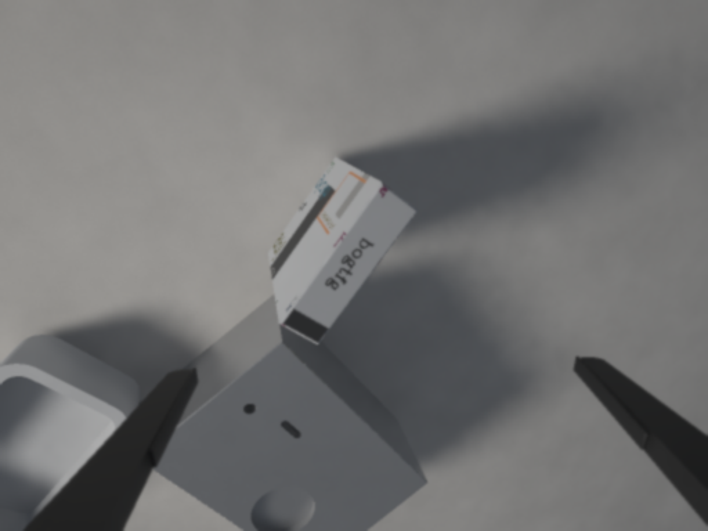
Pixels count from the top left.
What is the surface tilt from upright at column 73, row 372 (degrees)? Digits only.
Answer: 0
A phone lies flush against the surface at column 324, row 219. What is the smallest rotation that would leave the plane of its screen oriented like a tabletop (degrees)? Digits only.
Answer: 90
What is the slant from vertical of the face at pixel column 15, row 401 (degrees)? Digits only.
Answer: 90
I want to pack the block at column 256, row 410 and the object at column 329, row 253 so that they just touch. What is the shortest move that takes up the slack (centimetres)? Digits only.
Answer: 1.8
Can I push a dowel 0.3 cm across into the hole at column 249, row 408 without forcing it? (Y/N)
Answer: Y
